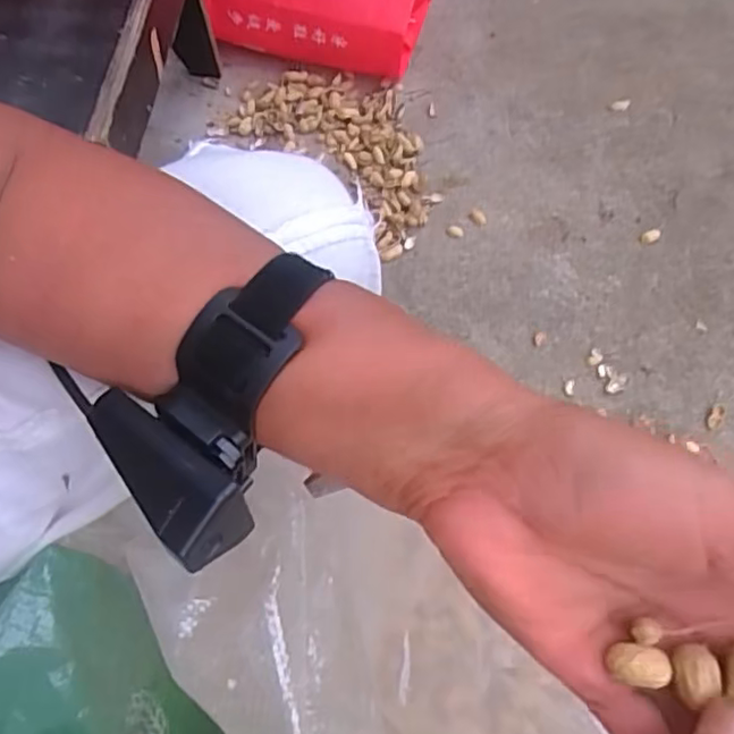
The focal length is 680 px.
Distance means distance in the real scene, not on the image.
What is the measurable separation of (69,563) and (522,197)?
0.75 metres

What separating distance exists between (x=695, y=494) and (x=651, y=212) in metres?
0.82

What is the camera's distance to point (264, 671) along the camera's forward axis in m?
0.23

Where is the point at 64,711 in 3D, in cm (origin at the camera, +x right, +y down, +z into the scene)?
(-15.2, 17.2, 33.6)

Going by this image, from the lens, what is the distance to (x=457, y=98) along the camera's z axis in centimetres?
99.1

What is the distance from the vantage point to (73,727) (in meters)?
0.34

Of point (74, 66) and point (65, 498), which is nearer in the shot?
point (65, 498)

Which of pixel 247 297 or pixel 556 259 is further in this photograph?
pixel 556 259

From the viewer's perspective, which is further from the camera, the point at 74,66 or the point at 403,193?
the point at 403,193

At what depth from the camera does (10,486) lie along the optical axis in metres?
0.32

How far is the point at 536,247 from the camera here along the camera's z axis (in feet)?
2.90

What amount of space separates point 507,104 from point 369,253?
0.76 metres

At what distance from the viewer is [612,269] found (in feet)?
2.90

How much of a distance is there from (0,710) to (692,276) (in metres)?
0.86

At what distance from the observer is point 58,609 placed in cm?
34.0

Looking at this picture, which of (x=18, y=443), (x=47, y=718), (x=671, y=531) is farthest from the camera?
(x=47, y=718)

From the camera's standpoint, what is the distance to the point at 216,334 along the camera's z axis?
224mm

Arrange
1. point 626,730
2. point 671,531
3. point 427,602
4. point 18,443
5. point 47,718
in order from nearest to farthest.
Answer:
point 671,531
point 626,730
point 18,443
point 47,718
point 427,602

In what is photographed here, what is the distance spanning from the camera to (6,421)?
30.1 centimetres

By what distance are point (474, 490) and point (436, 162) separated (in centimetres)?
78.6

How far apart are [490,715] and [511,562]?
14.65 inches

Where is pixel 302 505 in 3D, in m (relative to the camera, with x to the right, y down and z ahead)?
(-0.030, 0.062, 0.311)

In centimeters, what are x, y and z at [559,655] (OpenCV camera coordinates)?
(5.8, 8.8, 22.3)
